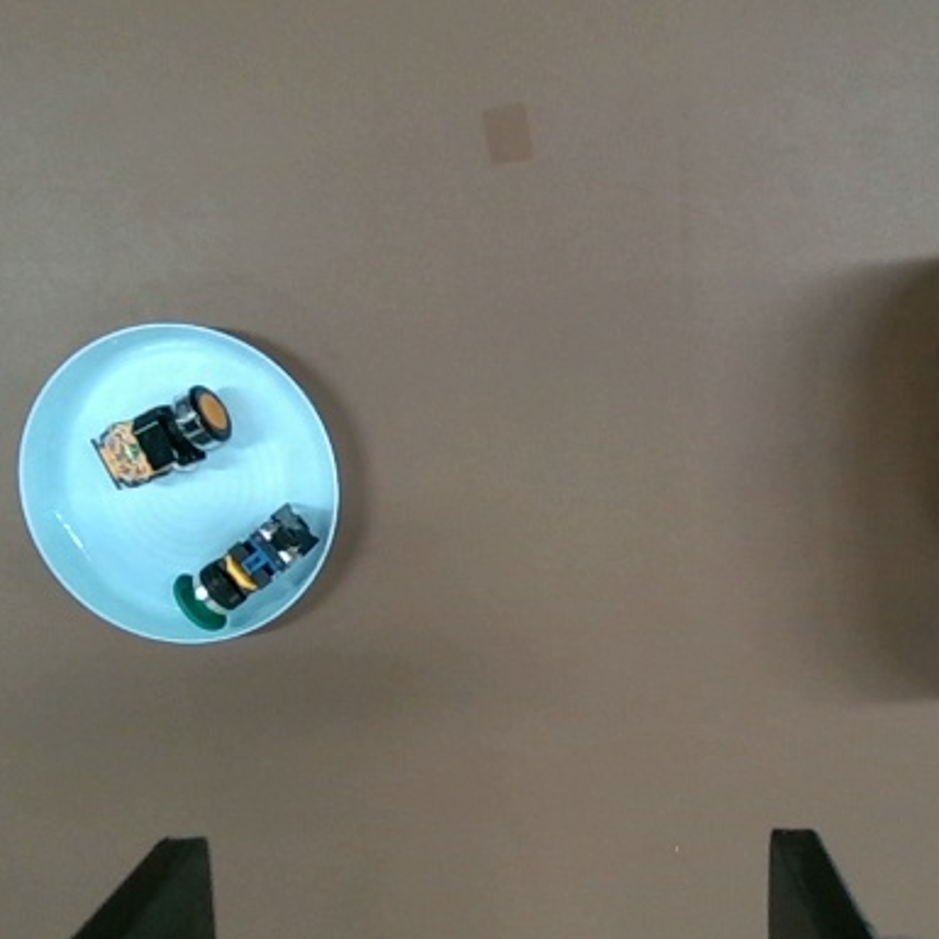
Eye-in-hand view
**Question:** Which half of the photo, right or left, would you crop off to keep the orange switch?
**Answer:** right

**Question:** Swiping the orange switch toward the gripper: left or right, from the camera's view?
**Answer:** right

